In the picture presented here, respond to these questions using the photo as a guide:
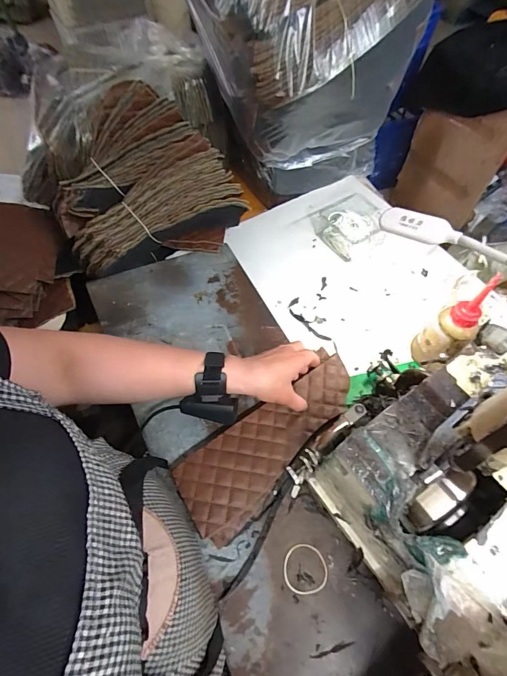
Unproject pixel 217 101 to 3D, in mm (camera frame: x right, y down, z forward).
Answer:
(-67, -440, 683)

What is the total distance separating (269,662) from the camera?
379 mm

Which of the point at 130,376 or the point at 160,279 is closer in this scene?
the point at 130,376

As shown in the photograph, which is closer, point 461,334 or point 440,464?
point 440,464

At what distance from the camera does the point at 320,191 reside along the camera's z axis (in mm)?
755

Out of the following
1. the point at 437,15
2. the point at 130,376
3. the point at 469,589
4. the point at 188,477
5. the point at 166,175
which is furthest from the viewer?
the point at 437,15

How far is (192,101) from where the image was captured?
0.656 meters

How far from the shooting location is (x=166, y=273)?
0.638 metres

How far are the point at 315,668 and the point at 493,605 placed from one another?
0.195m

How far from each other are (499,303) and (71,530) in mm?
672

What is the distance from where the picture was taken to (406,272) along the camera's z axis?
2.133ft

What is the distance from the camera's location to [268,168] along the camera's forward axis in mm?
688

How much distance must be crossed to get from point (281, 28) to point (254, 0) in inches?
1.82

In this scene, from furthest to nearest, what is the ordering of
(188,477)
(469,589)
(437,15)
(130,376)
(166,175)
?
(437,15)
(166,175)
(188,477)
(130,376)
(469,589)

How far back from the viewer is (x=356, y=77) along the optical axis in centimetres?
53.2

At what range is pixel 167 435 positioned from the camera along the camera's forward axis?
1.638 ft

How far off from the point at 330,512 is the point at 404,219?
0.348 metres

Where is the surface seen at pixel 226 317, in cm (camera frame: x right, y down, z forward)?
(-4.4, -3.4, 59.3)

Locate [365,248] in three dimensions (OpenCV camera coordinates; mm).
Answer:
(203, -162, 664)

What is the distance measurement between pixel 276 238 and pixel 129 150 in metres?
0.286

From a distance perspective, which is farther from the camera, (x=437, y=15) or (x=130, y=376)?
(x=437, y=15)

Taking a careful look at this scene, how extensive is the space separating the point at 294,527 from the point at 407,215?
0.379 m

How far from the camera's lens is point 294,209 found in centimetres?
73.1
